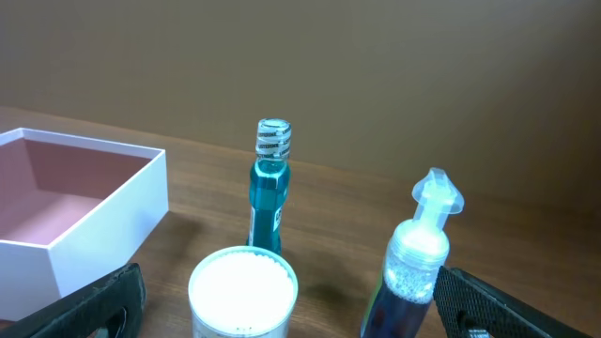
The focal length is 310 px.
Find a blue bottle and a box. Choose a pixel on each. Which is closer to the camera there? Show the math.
Blue bottle: pixel (269, 170), depth ~ 27.5 cm
Box: pixel (61, 211), depth ~ 38.7 cm
Comparison: 27.5 < 38.7
Closer: blue bottle
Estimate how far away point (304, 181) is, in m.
0.562
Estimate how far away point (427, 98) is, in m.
0.554
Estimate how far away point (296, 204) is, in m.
0.487
